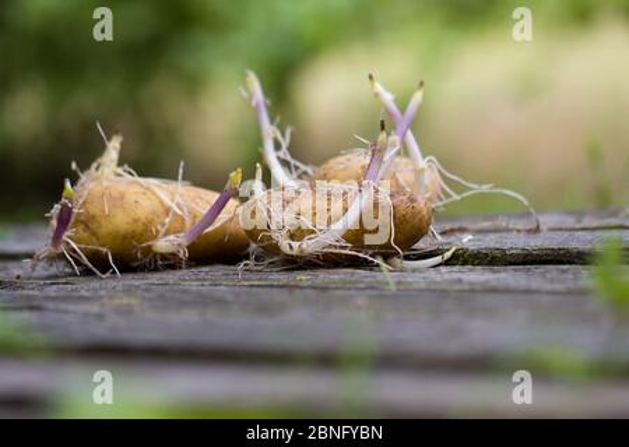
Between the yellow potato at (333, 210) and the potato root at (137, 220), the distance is 84 mm.
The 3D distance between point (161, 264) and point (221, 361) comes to 188 mm.
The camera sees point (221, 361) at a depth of 416 mm.
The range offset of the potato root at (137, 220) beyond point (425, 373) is 201 mm.
